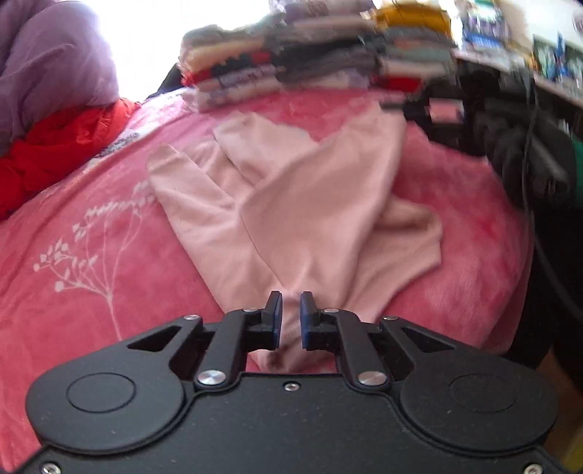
Question: please estimate depth for the surface at column 105, row 129
(Unit: centimetres)
Answer: 49.9

Question: From this vantage point, how far off is the surface at column 278, row 52? (Unit: centimetres)
Answer: 51.8

Question: Range to the surface at column 220, row 307? (Unit: centimetres)
Answer: 17.8

Question: What's the depth of the surface at column 446, row 237 in this frame? (Unit: centimetres)
Answer: 21.5

Question: the depth at the surface at column 321, row 357? (Unit: centimetres)
Answer: 14.0

Question: The surface at column 146, row 42 or the surface at column 380, row 338, farther from camera?
Answer: surface at column 146, row 42

